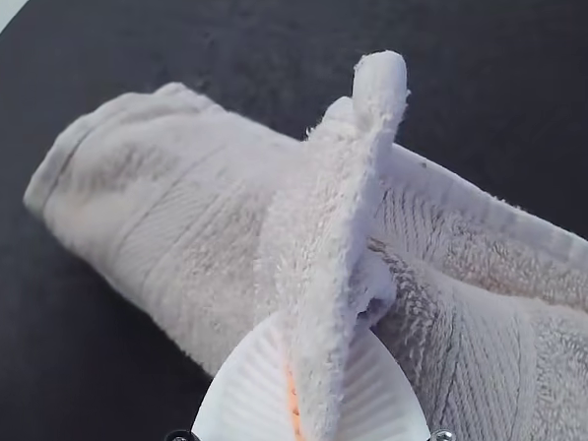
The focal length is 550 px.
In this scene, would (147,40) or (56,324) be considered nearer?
(56,324)

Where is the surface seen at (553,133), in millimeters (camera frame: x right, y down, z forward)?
(106, -36, 198)

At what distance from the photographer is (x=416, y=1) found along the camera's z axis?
24.9 centimetres

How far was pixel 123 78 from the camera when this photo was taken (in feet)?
0.980

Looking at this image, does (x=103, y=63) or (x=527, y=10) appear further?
(x=103, y=63)

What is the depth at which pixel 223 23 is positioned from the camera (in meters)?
0.288

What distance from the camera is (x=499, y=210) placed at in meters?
0.179

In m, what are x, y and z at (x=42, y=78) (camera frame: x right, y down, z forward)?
(-0.180, -0.102, 0.334)

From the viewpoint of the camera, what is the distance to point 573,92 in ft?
0.659

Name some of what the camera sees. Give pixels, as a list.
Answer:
- towel (163, 191)

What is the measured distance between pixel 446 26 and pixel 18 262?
26.0 cm

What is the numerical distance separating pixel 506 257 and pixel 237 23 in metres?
0.195

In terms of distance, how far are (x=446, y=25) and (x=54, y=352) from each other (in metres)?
0.249

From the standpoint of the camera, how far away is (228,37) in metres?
0.280

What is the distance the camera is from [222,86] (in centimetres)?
26.7

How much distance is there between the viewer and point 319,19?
264mm

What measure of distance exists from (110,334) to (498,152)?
0.184 meters

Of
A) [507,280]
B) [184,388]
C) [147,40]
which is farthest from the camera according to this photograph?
[147,40]
